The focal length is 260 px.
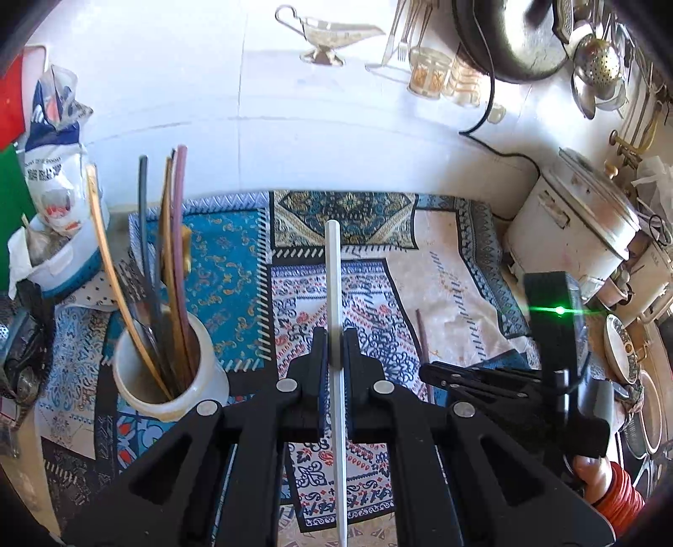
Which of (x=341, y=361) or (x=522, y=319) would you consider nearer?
(x=341, y=361)

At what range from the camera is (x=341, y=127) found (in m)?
0.318

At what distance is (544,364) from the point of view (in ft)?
0.333

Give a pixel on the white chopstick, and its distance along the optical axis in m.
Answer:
[335,294], 0.129 m

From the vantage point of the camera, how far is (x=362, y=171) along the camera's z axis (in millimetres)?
379

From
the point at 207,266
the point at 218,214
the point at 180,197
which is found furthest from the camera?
the point at 218,214

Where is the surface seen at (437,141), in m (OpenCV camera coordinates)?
(0.159, -0.205, 0.351)

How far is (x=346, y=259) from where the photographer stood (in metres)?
0.383

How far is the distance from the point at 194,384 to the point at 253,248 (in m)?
0.248

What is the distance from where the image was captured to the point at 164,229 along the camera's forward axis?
154 mm

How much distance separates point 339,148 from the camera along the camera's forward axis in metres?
0.343

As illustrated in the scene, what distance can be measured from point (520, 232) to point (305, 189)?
16.25 inches

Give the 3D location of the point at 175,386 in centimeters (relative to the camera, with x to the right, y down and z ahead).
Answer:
(-14.7, 10.5, 18.4)

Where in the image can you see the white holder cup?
[168, 396]

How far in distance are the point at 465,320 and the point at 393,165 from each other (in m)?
0.261

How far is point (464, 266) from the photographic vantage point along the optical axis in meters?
0.432

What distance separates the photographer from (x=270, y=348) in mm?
275

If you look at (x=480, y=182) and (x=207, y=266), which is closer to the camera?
(x=207, y=266)

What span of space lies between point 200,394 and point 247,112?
0.319 metres

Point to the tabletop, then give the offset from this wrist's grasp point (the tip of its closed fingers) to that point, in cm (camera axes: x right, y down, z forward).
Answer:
[442, 269], offset (17.7, -3.8, 28.2)
